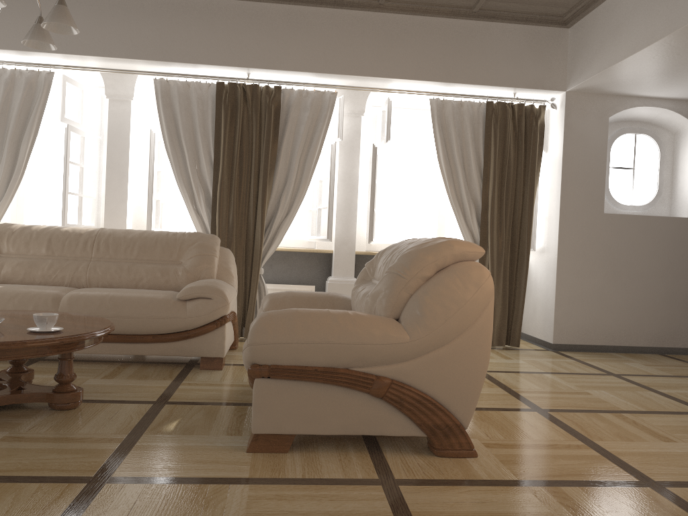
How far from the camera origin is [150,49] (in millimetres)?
4920

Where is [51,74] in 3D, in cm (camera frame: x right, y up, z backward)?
(-246, 155, -502)

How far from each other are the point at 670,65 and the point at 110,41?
439 cm

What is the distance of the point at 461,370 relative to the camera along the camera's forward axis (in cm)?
243

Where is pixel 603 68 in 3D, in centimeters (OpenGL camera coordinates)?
(202, 148, -466)

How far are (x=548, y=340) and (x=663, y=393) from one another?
163 centimetres

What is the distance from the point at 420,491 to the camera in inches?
81.2

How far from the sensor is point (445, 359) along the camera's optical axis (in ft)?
7.95

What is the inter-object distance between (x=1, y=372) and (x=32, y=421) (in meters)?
0.70

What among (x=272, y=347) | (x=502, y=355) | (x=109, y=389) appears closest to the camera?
(x=272, y=347)

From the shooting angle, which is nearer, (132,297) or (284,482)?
(284,482)

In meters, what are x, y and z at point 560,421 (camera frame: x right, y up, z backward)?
(1.10, -0.83, -3.02)

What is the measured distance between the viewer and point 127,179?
544 centimetres

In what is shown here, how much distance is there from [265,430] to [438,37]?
397cm

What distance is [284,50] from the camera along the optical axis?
5.03 metres

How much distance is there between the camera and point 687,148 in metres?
5.45

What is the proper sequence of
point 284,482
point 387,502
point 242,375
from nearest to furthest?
point 387,502
point 284,482
point 242,375

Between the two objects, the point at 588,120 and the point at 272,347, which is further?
the point at 588,120

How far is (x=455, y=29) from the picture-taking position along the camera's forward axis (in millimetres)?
5162

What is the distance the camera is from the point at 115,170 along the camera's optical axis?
5432mm

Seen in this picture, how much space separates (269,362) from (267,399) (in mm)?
148

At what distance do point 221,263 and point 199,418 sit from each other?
189 centimetres
